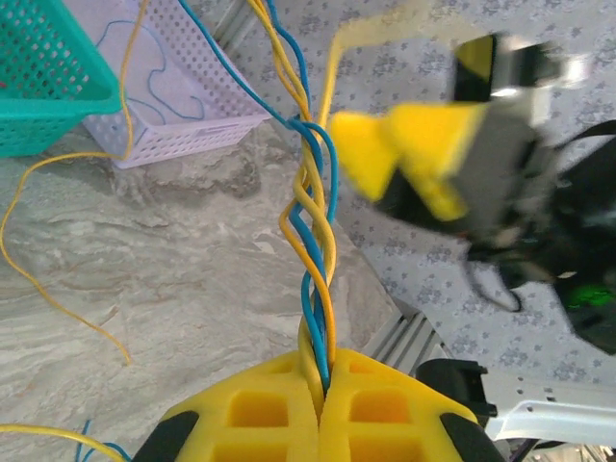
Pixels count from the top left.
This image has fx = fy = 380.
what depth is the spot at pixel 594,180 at around 9.2 inches
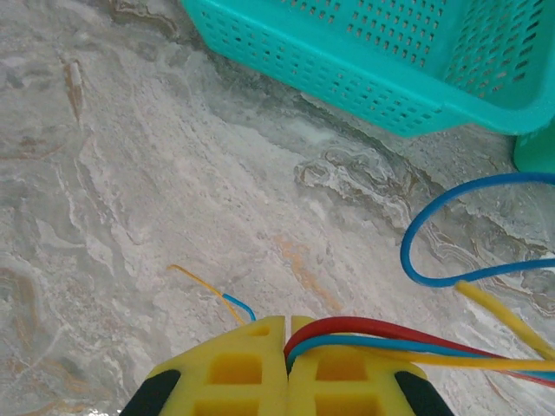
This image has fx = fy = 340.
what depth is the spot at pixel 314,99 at around 11.2 inches
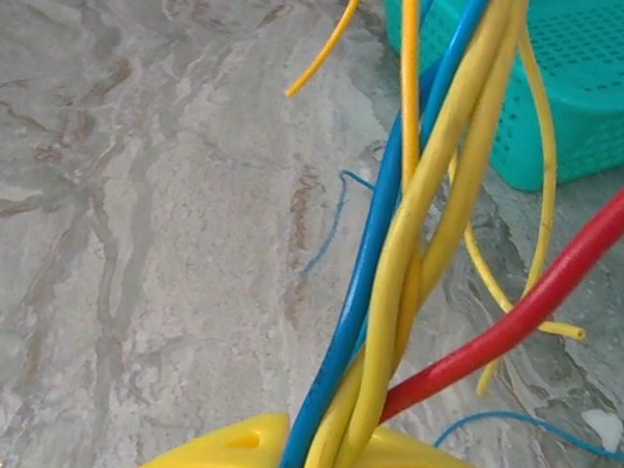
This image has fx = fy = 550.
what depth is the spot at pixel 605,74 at around 18.1 inches
